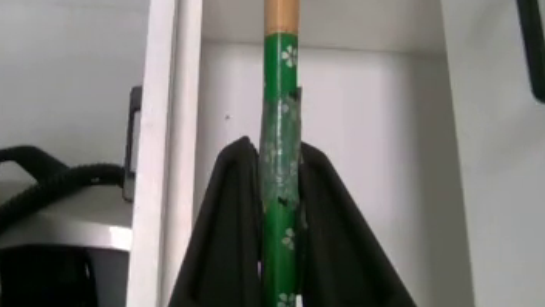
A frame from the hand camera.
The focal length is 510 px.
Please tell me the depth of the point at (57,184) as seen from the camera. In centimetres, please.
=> The camera is 60.0cm from the point at (57,184).
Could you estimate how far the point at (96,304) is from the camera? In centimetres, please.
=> I'd estimate 57.4cm.
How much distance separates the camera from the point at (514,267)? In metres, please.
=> That's 0.277m.
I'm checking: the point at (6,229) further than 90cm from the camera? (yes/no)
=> no
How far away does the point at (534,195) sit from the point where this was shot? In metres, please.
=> It's roughly 0.265m from the lens.
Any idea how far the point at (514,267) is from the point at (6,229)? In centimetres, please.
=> Approximately 55.2cm.
